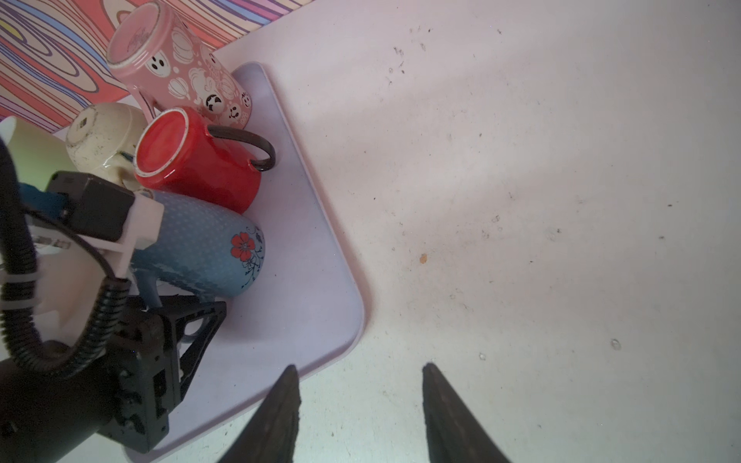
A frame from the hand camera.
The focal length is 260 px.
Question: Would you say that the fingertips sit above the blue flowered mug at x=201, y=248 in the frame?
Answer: No.

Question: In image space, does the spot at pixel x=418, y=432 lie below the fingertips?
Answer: Yes.

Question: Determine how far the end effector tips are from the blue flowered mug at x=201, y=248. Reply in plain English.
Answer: About 17.0 cm from the blue flowered mug at x=201, y=248.

